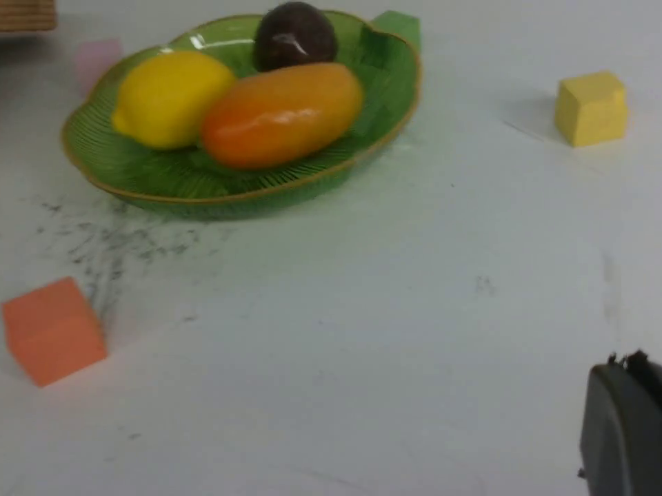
distance from camera to the yellow lemon at column 172, row 87 (m): 0.402
the orange mango at column 289, row 109 width across (m): 0.057
longest side of the orange mango at column 289, row 109 (m): 0.107
